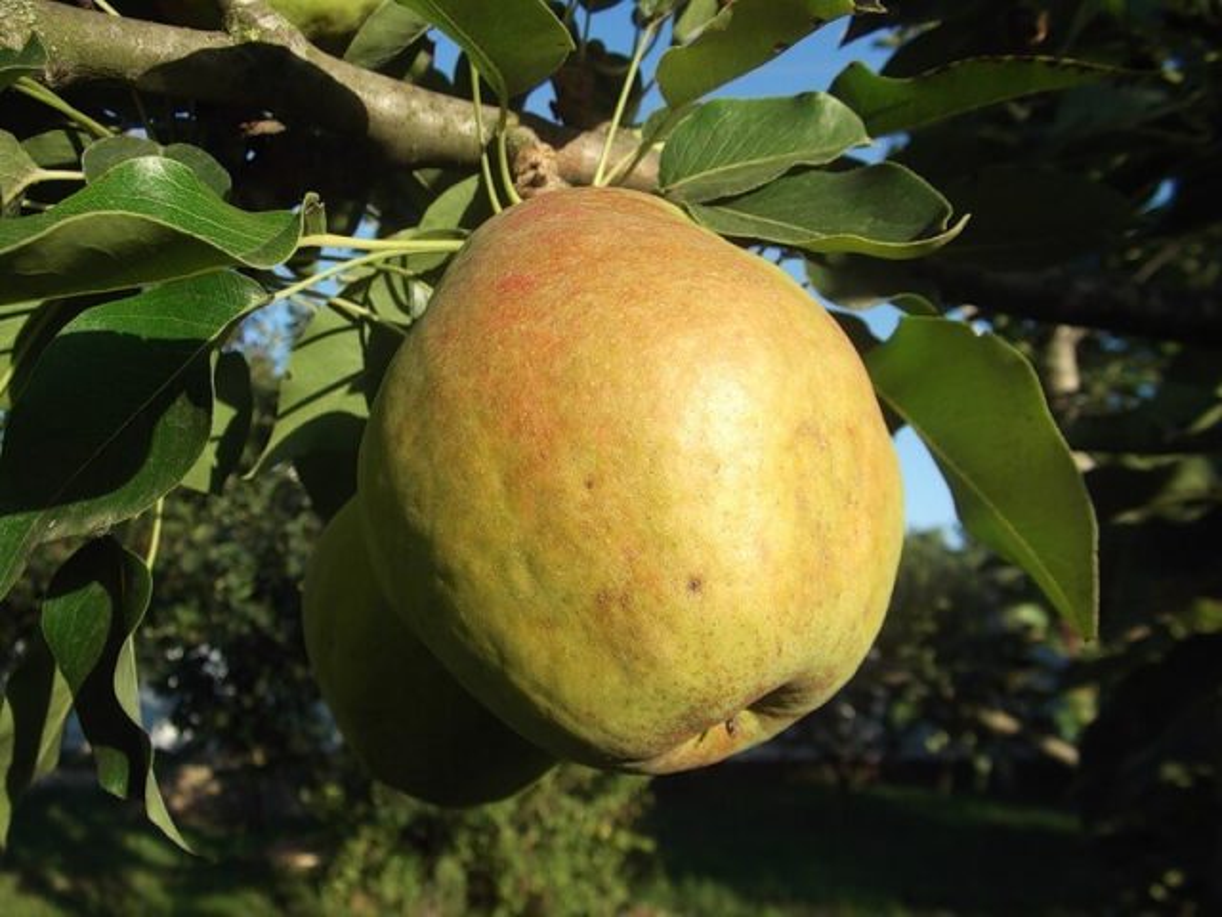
From where the picture was taken, the shaded leaf at 995,451 is about 35.2 centimetres away.
The 3D distance between the shaded leaf at 995,451 and the ripe pear at 629,488 comes to 7.7 centimetres.
distance from the smaller pear behind at 400,690 to the sunlit leaf at 107,667 is roughly 5.7 centimetres
The spot at pixel 138,172 has a depth from the camera of 31.2 centimetres.
In this image, the depth of the ripe pear at 629,488 is roughly 30.7 centimetres.
Straight-line distance, the spot at pixel 825,362 to the spot at pixel 598,725: 6.7 centimetres.
The spot at pixel 825,362 sits 32.8 centimetres from the camera.
The direct distance between the spot at pixel 644,394 and the spot at pixel 138,172 works out to 8.3 centimetres.
